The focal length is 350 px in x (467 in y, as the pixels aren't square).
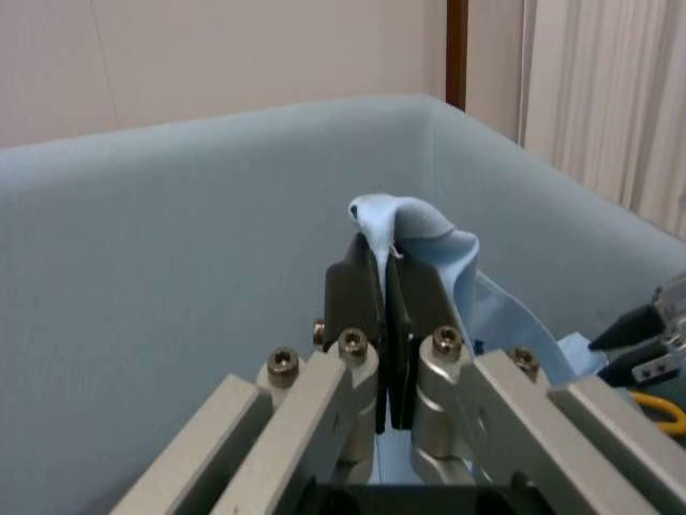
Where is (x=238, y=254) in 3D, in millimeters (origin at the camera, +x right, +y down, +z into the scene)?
(-165, -7, 571)

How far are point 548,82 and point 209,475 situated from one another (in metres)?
1.243

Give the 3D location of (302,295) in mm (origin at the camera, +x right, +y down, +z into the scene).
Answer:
(-67, 49, 651)

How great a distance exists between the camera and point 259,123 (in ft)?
1.861

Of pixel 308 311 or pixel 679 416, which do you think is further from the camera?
pixel 308 311

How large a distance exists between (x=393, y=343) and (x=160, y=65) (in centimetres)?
59.8

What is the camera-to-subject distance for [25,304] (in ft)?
1.428

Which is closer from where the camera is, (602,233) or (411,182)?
(602,233)

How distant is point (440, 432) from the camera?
9.5 cm

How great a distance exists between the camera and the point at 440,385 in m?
0.090

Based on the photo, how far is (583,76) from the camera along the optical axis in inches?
37.41

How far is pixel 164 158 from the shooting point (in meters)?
0.495

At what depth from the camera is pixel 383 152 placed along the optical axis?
2.299 feet

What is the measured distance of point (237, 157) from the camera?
54.8cm

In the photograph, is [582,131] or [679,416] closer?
[679,416]

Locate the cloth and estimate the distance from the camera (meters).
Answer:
[420, 233], 0.139 meters

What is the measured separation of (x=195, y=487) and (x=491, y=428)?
0.199 feet

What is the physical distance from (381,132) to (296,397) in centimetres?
65.9
